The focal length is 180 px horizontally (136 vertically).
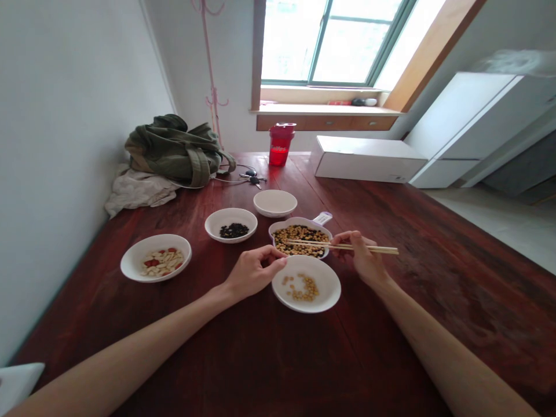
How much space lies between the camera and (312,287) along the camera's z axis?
364mm

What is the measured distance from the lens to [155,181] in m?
0.488

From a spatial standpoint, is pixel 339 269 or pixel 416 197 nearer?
pixel 339 269

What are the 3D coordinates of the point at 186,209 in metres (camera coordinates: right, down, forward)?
(-0.264, 0.004, 0.503)

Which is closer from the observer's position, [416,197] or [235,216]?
[235,216]

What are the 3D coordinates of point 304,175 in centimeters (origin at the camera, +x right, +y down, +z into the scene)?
(10.2, -17.4, 73.6)

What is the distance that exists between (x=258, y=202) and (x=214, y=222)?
0.433 ft

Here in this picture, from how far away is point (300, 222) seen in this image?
0.474 meters

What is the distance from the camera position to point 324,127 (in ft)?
6.407

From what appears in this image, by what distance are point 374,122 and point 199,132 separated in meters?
2.068

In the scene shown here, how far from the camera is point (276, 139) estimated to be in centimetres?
67.0

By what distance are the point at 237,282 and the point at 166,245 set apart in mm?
194

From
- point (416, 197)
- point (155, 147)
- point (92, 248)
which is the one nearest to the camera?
point (92, 248)

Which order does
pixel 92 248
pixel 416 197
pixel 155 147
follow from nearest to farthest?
pixel 92 248 → pixel 155 147 → pixel 416 197

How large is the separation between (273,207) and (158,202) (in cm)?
33.8

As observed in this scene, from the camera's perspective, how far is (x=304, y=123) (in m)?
1.899

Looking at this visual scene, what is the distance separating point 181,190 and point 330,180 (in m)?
0.540

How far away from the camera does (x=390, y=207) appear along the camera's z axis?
0.623 metres

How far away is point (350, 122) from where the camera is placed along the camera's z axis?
1.960m

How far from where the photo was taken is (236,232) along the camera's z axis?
0.443m

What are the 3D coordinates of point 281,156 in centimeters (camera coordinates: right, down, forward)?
(1.2, -27.9, 74.0)

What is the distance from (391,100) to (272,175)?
7.374ft
